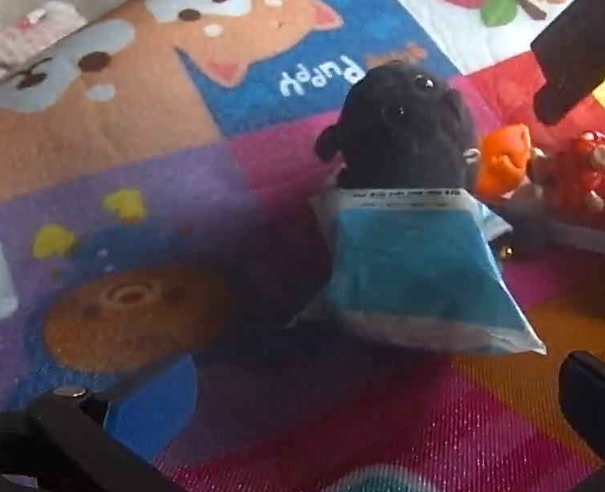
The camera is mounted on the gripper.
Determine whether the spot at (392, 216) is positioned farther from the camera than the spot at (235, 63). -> no
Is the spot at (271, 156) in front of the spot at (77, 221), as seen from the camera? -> no
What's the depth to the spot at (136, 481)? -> ~7.7 cm
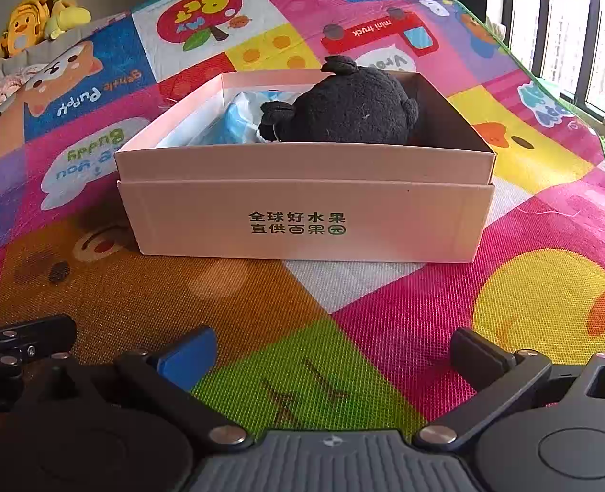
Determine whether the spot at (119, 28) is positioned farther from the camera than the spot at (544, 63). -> no
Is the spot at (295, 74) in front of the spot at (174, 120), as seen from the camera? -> no
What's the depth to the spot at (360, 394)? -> ~13.3 cm
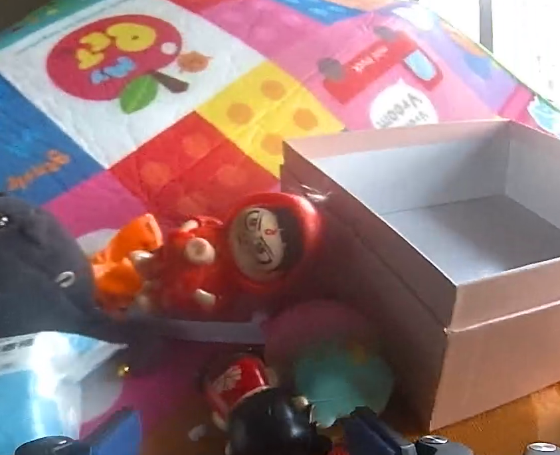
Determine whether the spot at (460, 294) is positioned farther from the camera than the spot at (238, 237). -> no
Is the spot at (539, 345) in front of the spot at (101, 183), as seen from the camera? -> yes
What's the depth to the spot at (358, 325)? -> ~20.0 cm
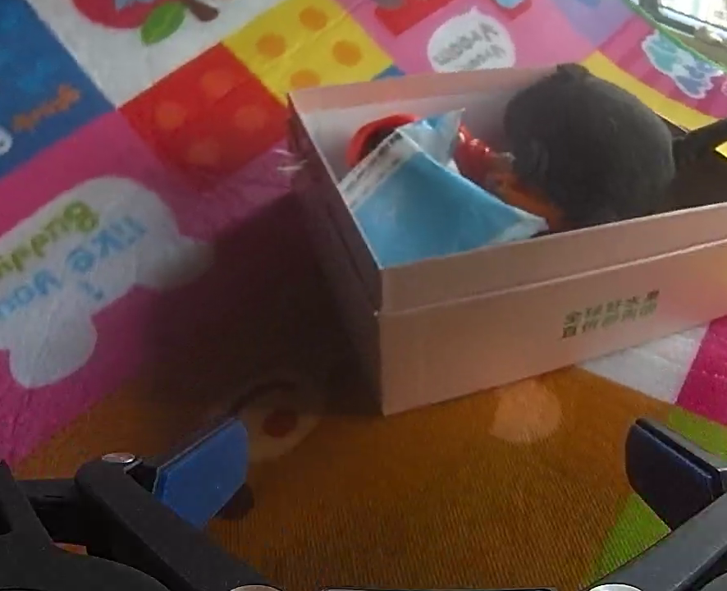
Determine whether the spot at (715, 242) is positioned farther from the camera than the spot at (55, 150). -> no
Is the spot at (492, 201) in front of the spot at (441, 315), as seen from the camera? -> no
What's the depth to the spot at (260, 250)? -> ~33.8 cm
